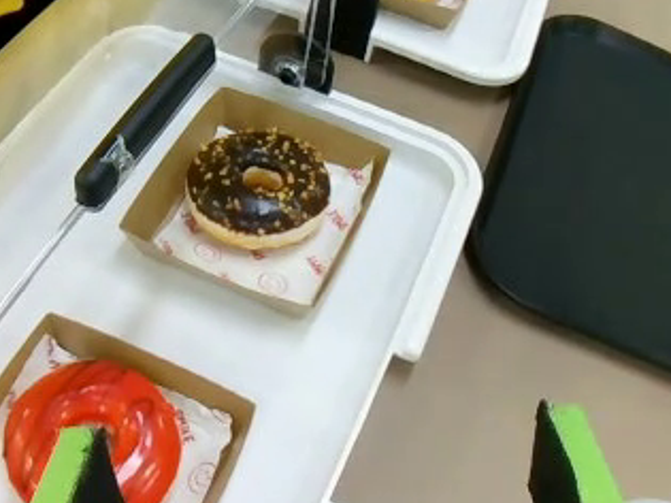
How far does pixel (209, 84) sit from pixel (412, 450)? Answer in meters.
It's about 0.306m.
how far apart pixel (158, 314) and pixel (13, 316)
Answer in meters.
The distance is about 0.089m.
Which would the camera see as farther away: pixel (275, 448) or pixel (209, 84)?
Pixel (209, 84) lies farther out.
Report the depth value at pixel (412, 450). Answer in meters.
Depth: 0.437m.
Compute the depth of pixel (220, 316) in camera coordinates. Answer in meters.
Roughly 0.463m.
How far away from the viewer does pixel (13, 316) sit? Answer in meters.
I'd estimate 0.438m.
Can you tell how far pixel (122, 339) is from the camera? Answer in meters.
It's about 0.408m away.
